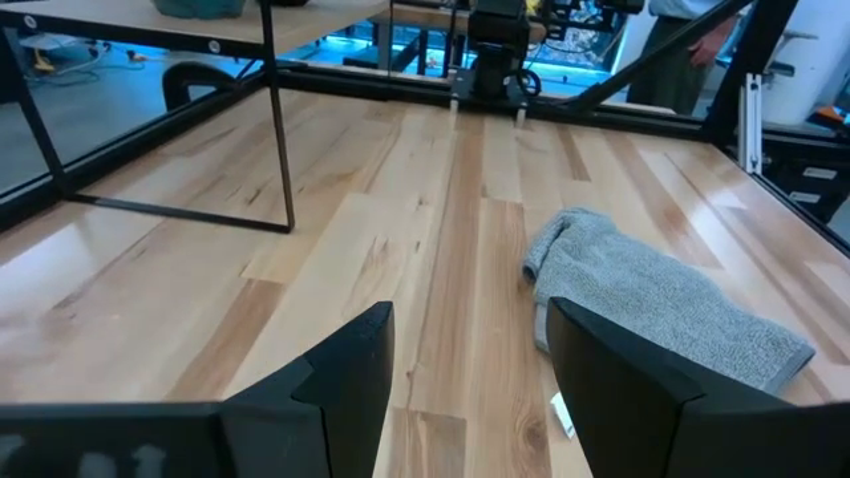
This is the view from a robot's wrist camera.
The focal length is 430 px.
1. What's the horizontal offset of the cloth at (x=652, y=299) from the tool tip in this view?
right by 148 mm
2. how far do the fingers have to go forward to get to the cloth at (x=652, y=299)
roughly 177 mm
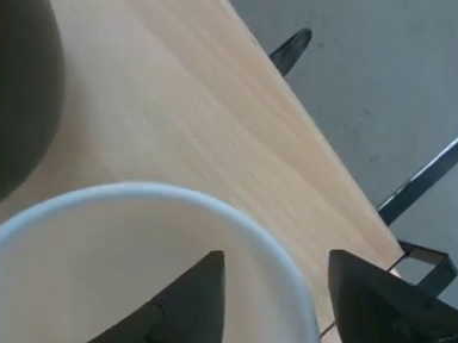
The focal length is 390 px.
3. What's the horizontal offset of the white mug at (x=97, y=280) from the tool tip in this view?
left by 70 mm
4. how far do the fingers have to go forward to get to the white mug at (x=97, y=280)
roughly 44 mm
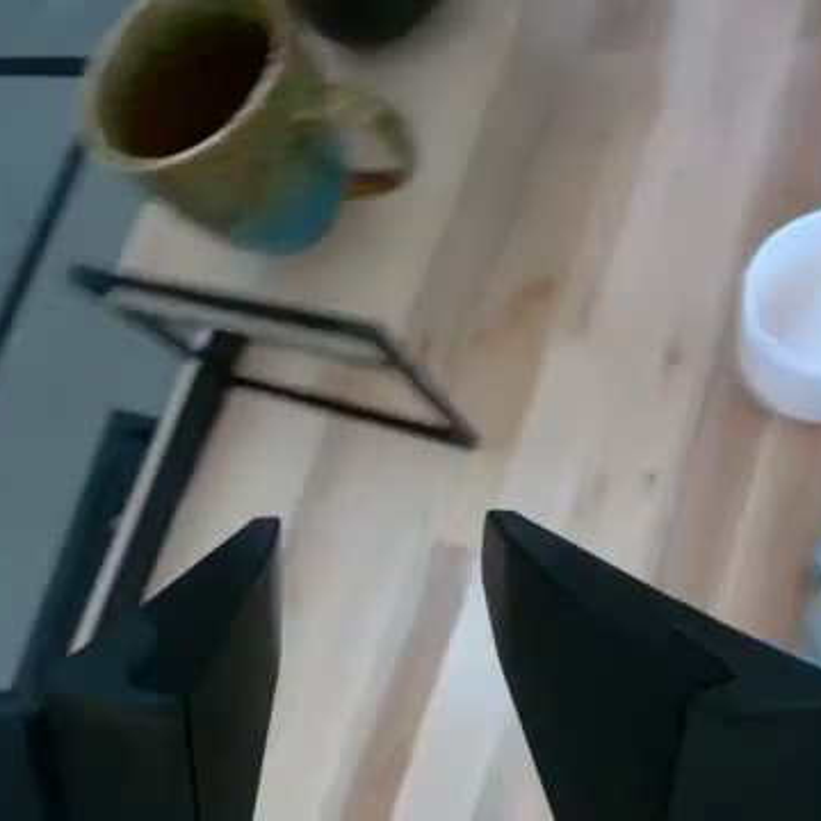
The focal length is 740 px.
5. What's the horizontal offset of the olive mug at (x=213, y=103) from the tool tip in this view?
left by 57 mm
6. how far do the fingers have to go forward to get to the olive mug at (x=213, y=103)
roughly 276 mm
